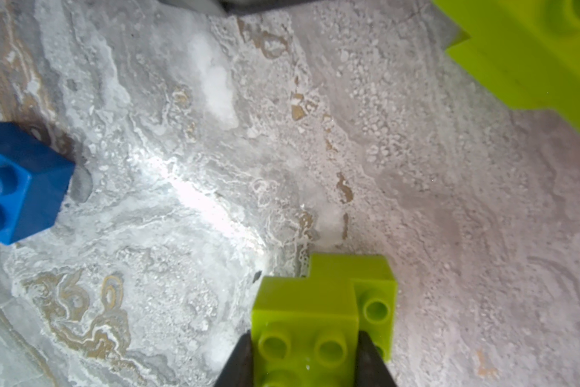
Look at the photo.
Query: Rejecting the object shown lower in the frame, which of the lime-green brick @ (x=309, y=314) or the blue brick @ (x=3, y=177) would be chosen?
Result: the blue brick
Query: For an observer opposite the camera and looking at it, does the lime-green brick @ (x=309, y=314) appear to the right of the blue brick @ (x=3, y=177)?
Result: no
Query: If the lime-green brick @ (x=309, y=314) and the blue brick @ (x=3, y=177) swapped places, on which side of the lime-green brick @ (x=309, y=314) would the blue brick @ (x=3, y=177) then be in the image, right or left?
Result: right
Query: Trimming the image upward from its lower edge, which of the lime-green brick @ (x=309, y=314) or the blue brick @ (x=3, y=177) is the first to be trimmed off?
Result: the lime-green brick
